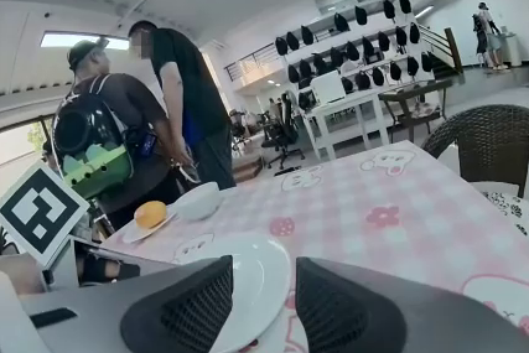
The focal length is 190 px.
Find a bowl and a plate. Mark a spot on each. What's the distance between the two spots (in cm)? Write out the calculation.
Bowl: pixel (196, 204), depth ≈ 33.2 cm
Plate: pixel (262, 261), depth ≈ 18.8 cm
Gap across the image ≈ 12.3 cm
Depth gap = 33.2 - 18.8 = 14.4 cm
Total distance = sqrt(gap across the image^2 + depth gap^2) = sqrt(12.3^2 + 14.4^2) = 18.9 cm
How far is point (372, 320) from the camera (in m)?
0.046
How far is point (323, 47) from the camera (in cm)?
227.9
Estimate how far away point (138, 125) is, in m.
0.794
